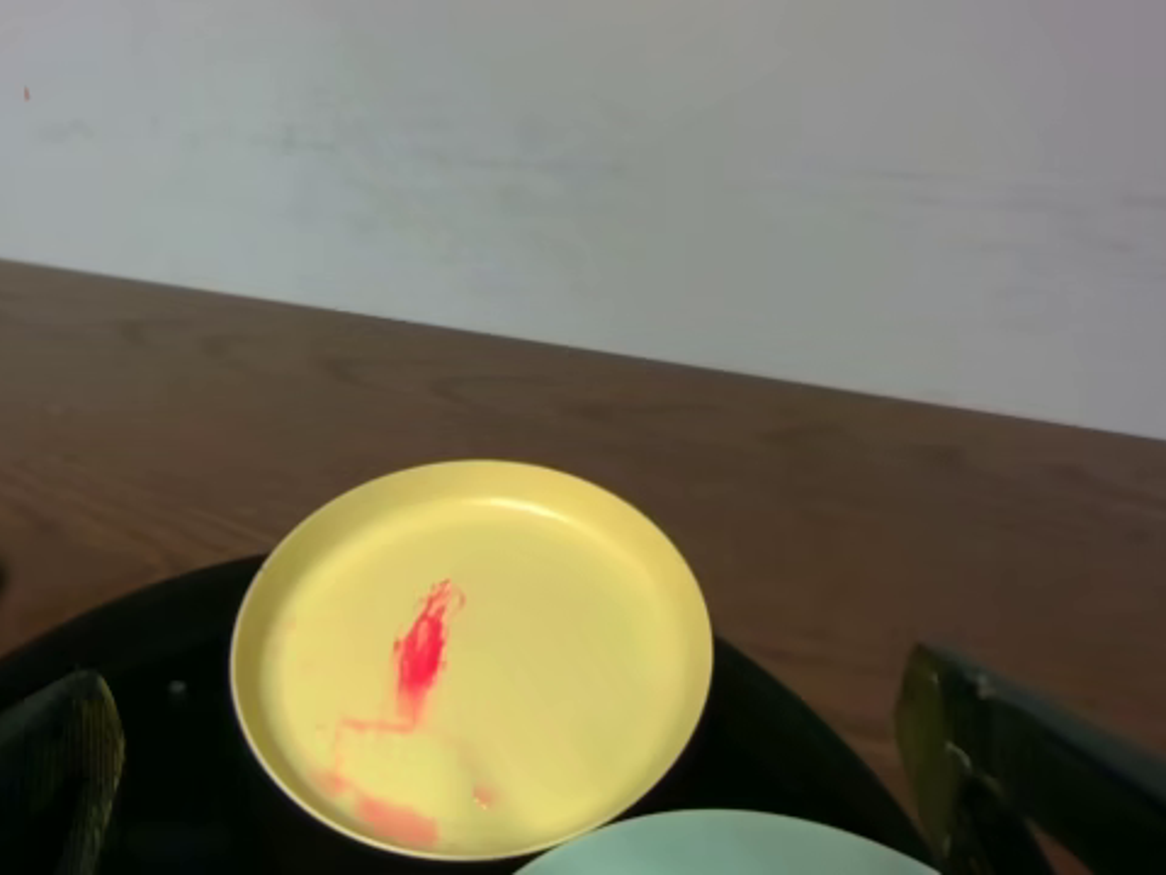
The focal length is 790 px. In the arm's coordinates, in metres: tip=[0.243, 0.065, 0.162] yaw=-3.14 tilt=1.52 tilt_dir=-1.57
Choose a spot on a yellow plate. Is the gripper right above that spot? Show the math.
Yellow plate: pixel (472, 640)
Going straight down, the gripper lands: below the image
Error right in the image ≈ -0.003 m
Error up in the image ≈ 0.177 m
Image right, in the arm's axes = (cos(yaw), sin(yaw)) = (cos(-3.14), sin(-3.14)) = (-1.000, -0.002)
Image up, in the arm's axes = (-sin(yaw), cos(yaw)) = (0.002, -1.000)
Move = error right · image right + error up · image up = -0.003 · (-1.000, -0.002) + 0.177 · (0.002, -1.000) = (0.003, -0.177) m
New position = tip + move = (0.243, 0.065) + (0.003, -0.177) = (0.246, -0.112) m
Distance to move = √(0.003² + (-0.177)²) = 0.177 m
Lined up (within 0.02 m)? 0.177 ≥ 0.02, so no
